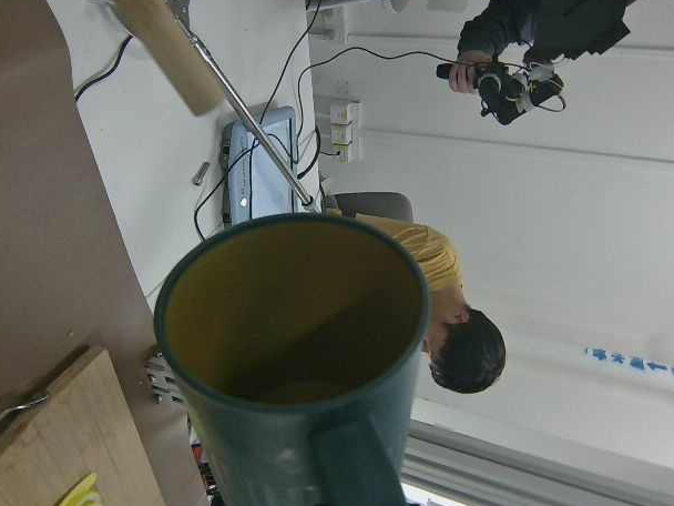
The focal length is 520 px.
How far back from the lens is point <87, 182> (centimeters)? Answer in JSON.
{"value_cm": 43.3}
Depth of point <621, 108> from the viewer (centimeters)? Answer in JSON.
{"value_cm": 205.5}
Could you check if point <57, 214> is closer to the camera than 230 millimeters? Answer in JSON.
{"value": false}
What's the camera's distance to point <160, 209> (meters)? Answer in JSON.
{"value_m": 0.690}
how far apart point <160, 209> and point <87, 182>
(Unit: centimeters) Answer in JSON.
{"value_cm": 25.9}
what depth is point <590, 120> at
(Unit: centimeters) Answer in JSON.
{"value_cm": 212.1}
